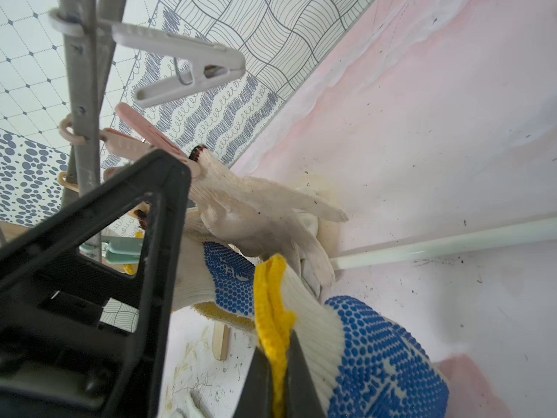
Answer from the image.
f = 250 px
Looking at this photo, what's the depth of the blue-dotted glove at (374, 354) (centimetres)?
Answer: 10.9 cm
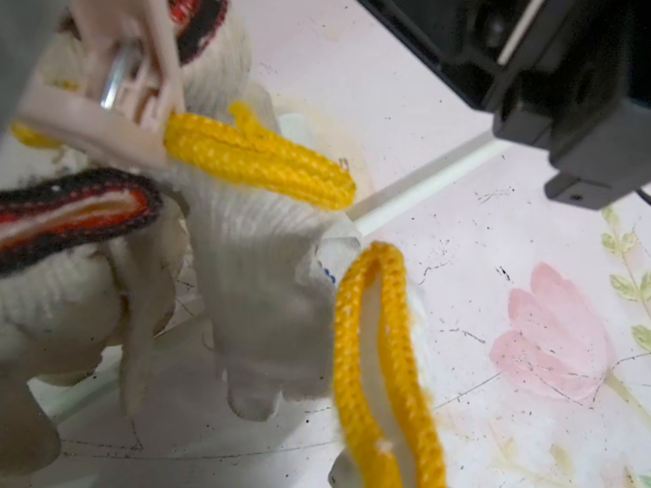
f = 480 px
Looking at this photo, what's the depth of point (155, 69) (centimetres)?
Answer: 10.6 cm
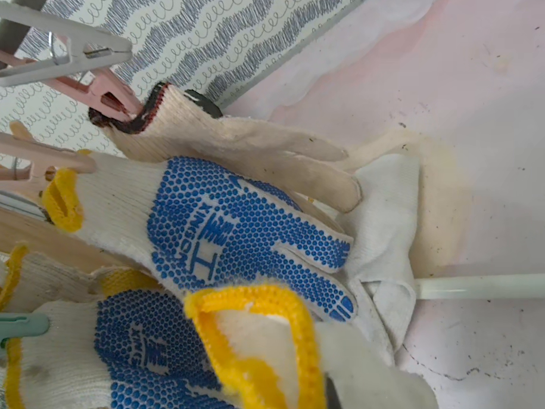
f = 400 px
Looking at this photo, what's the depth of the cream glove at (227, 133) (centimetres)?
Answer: 24.8 cm
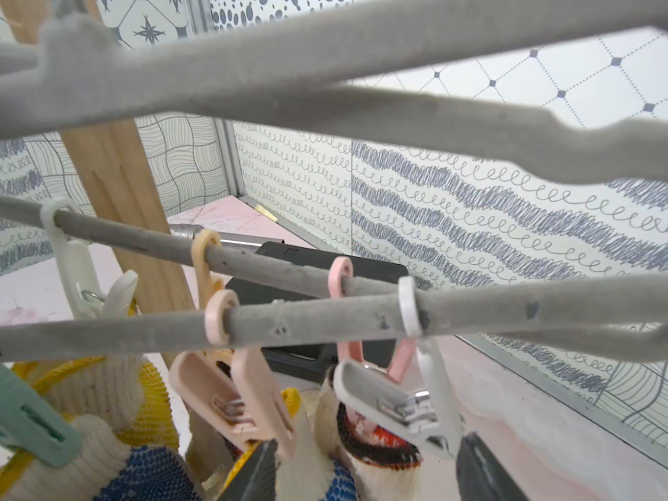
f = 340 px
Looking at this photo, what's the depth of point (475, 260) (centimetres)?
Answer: 43.7 cm
